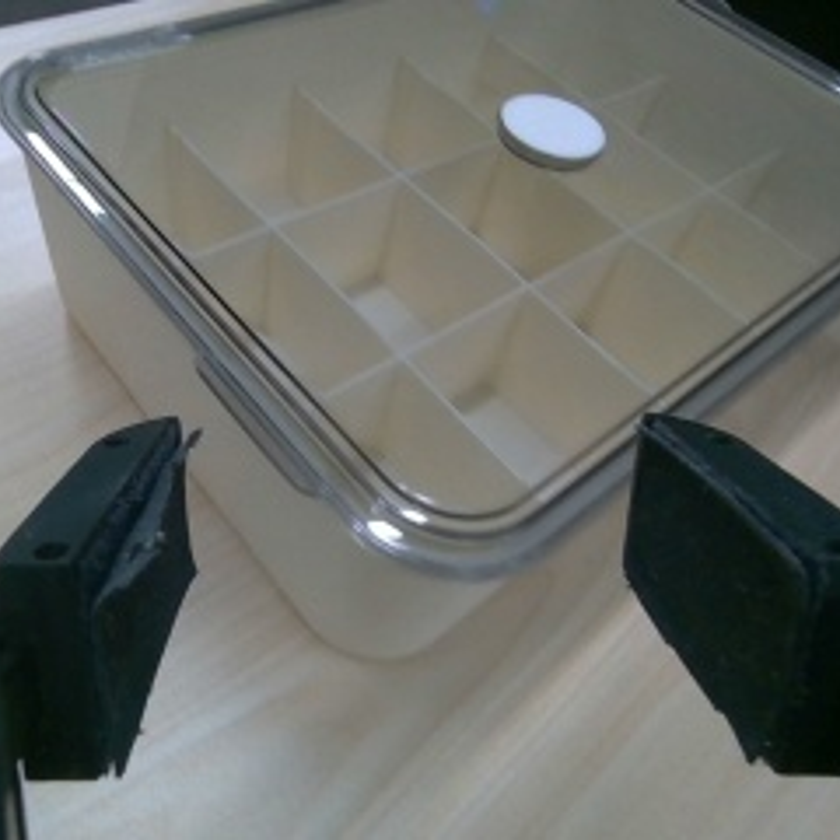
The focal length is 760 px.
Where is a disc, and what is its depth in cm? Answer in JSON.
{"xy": [551, 127], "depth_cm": 24.7}
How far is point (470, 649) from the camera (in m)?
0.225
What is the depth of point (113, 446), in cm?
9.5
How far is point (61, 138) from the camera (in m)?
0.204
